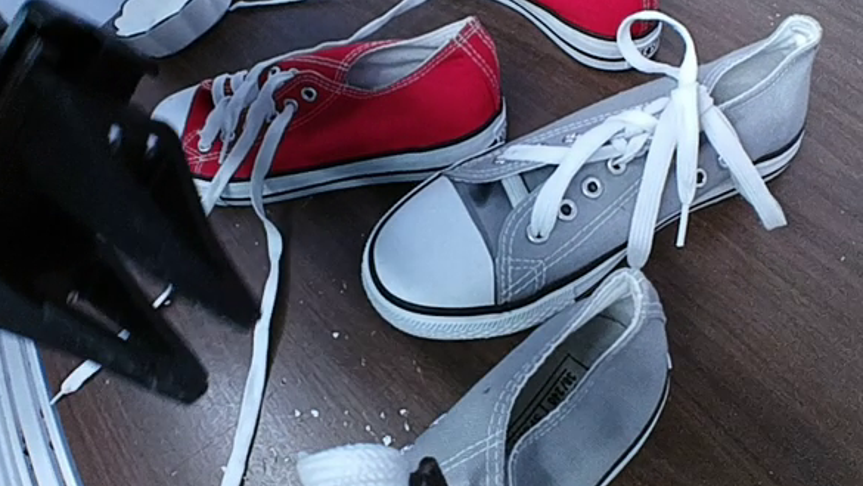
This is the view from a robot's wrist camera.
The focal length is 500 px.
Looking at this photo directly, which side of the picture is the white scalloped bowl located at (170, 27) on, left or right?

left

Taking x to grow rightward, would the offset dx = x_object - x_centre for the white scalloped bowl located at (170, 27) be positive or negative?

negative

